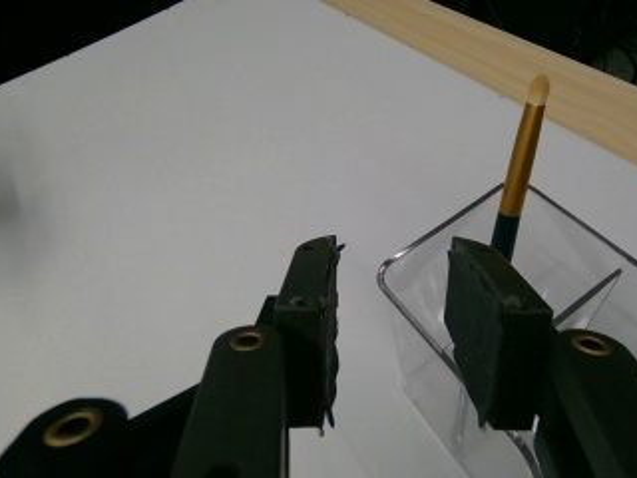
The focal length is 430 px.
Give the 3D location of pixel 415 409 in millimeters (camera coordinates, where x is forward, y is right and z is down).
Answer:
(200, 45, 80)

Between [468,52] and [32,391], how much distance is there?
423 mm

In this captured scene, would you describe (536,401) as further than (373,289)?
No

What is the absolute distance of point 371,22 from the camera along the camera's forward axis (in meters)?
0.463

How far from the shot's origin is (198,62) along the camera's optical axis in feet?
1.443

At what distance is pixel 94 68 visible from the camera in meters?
0.477

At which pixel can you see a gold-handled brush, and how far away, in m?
(518, 170), 0.131 m

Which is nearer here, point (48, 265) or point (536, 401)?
point (536, 401)

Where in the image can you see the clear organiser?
(566, 299)

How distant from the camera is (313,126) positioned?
34.2 centimetres

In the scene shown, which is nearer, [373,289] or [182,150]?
[373,289]

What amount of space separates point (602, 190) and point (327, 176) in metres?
0.175

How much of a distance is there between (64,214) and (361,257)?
9.42 inches

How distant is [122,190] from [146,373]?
163 millimetres

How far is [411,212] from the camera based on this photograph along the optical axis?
0.269m

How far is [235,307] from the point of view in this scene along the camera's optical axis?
0.256 m

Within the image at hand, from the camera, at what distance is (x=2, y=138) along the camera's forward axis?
16.96 inches

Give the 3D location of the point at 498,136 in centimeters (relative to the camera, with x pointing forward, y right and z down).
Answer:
(29.2, 12.6, -7.1)

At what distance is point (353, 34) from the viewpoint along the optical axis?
0.412 meters
